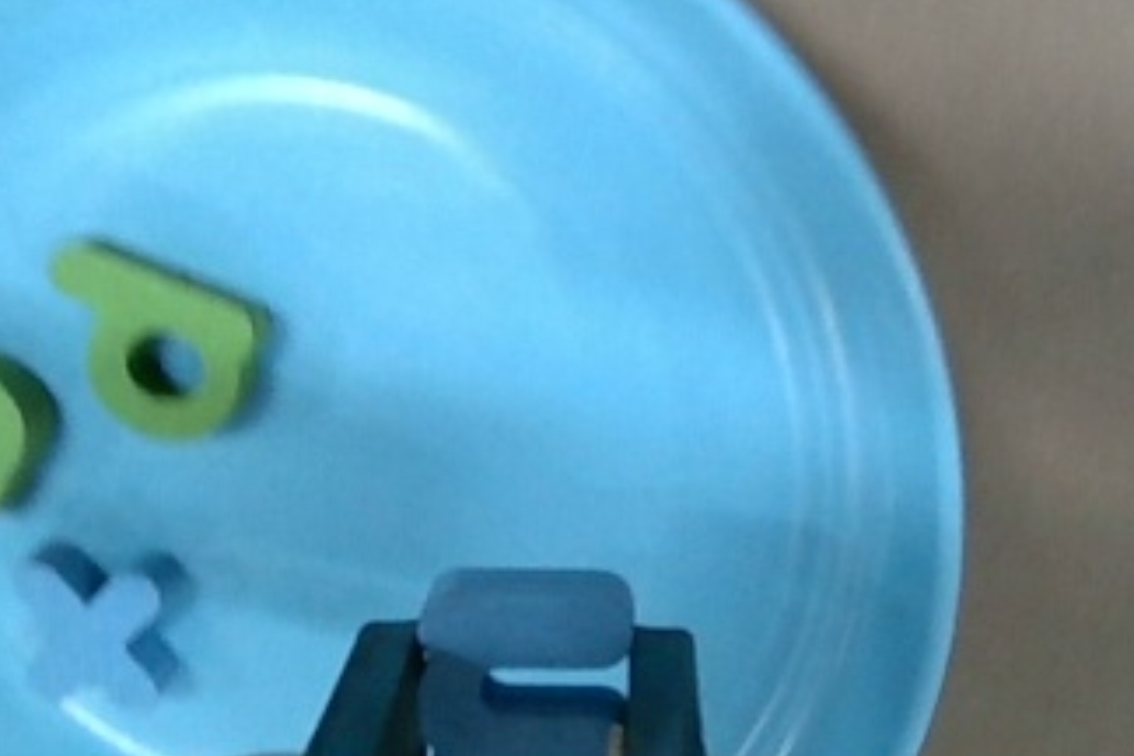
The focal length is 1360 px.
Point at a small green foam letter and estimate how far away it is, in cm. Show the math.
Position in the image: (148, 306)
Endpoints: (114, 414), (172, 272)
Size in the image = sqrt((172 - 114)^2 + (414 - 272)^2) = 153 px
Actual size: about 2.4 cm
Depth = focal length * actual size / size in the image = 1360 * 2.4 / 153 = 21.3 cm
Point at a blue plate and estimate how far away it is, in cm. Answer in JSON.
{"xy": [302, 43], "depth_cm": 19.6}
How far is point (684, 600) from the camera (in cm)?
20.7
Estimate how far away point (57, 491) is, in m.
0.214
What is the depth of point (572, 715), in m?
0.152
